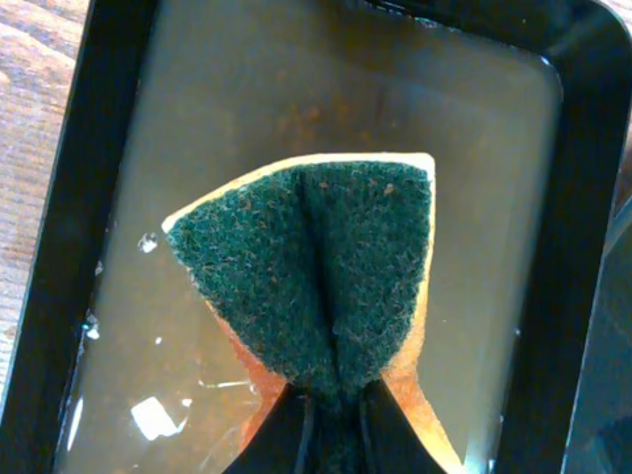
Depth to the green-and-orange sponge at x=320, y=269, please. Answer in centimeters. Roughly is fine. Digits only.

8

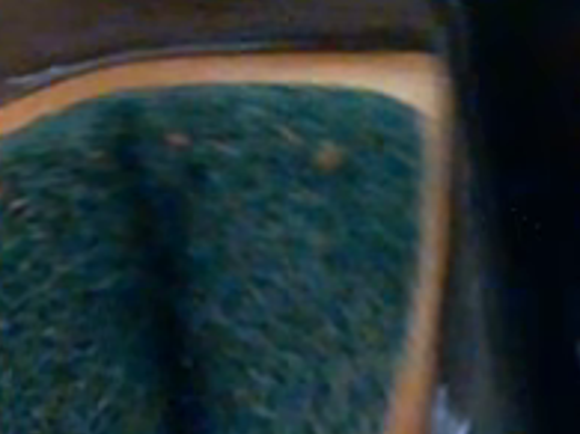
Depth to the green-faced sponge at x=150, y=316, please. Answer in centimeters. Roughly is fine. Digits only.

8

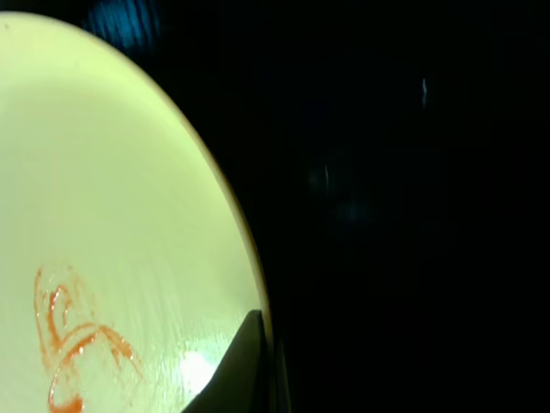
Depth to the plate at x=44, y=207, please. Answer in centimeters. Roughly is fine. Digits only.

13

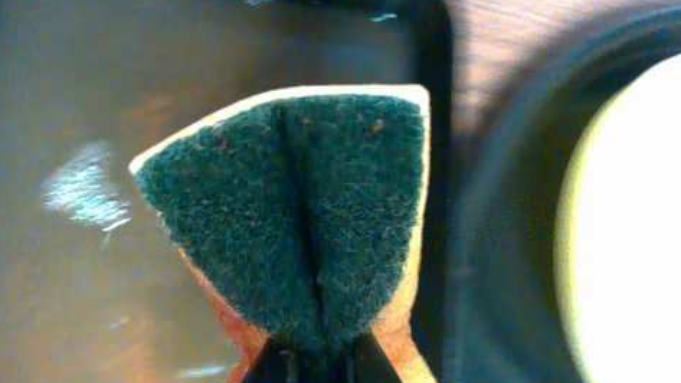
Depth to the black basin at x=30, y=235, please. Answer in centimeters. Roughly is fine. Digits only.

17

